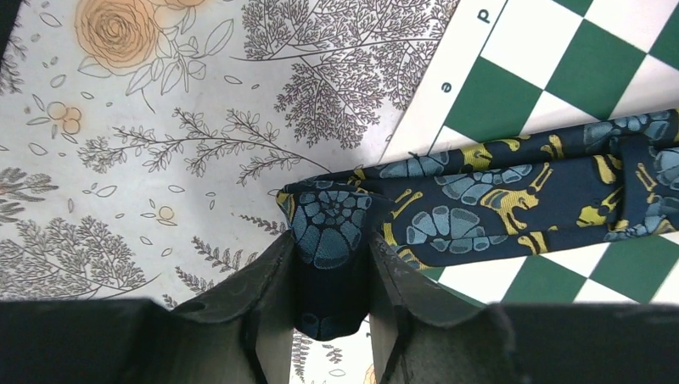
Let me know the depth of point <621, 297>. I need it in m.

About 0.199 m.

How far apart, point to point, are point <221, 202> and point <510, 262>? I need it in m.

About 0.156 m.

What's the 3D distance point <238, 140> to point <98, 196>? I need it in m.

About 0.079 m.

How far away from the viewer does point <98, 196> sit? I need it in m.

About 0.186 m.

